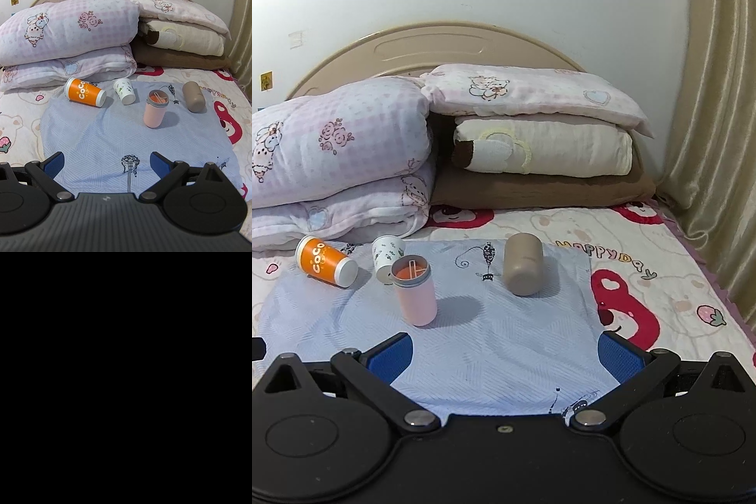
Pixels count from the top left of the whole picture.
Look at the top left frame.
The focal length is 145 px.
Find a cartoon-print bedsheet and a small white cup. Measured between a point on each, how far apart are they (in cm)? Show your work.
Cartoon-print bedsheet: pixel (12, 124), depth ≈ 47.8 cm
Small white cup: pixel (124, 90), depth ≈ 46.9 cm
Offset across the image ≈ 43.5 cm
Depth offset = 47.8 - 46.9 = 0.9 cm
Total distance = √(offset across the image² + depth offset²) = √(43.5² + 0.9²) = 43.5 cm
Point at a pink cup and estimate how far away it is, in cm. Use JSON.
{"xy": [155, 111], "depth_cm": 36.6}
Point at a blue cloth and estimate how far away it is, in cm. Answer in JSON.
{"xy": [103, 139], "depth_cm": 41.3}
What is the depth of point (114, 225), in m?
0.043
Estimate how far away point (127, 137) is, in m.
0.415
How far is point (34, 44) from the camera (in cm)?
43.0
